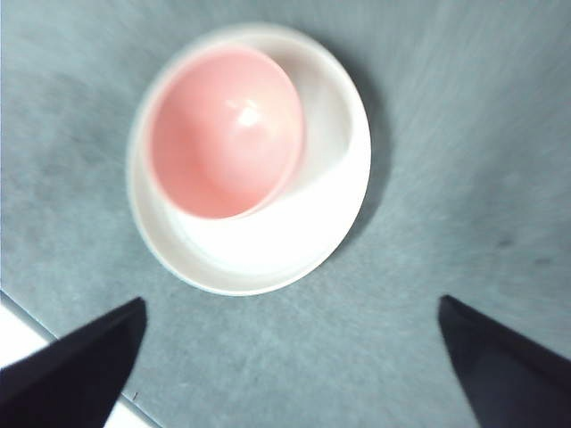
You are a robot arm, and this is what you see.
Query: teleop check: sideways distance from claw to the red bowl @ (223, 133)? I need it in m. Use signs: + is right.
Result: -0.056
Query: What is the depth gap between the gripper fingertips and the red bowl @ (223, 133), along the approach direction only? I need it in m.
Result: 0.223
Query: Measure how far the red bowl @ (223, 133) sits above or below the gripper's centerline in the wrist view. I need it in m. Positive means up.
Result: +0.014
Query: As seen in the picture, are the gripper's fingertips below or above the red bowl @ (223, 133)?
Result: below
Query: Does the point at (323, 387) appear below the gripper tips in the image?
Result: yes
